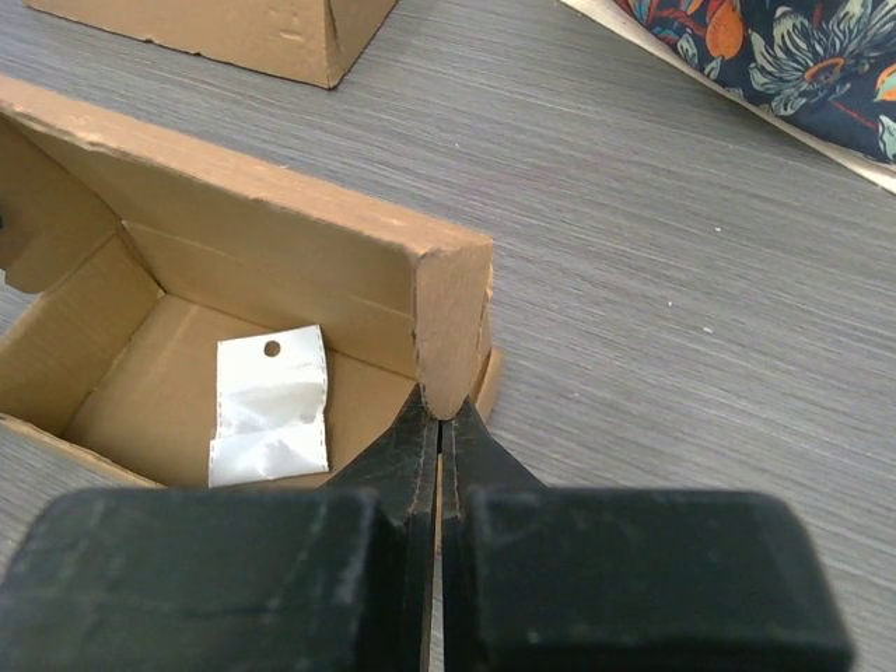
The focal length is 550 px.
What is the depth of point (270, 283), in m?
0.218
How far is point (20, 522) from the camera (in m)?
0.227
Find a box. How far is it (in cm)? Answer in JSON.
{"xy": [305, 41], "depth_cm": 32.9}
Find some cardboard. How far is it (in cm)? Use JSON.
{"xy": [163, 244], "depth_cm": 22.6}
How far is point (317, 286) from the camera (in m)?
0.204
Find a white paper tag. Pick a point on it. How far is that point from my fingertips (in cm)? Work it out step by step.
Where the fingertips would meet: at (439, 401), depth ≈ 14.9 cm
White paper tag: at (272, 377), depth ≈ 23.3 cm
Ahead = object depth - fingertip depth = 23.3 - 14.9 = 8.4 cm
Right of the fingertips ≈ -7.3 cm
Down from the fingertips ≈ 0.0 cm
Straight-line distance = sqrt(ahead^2 + right^2 + down^2) = sqrt(8.4^2 + (-7.3)^2 + 0.0^2) = 11.1 cm
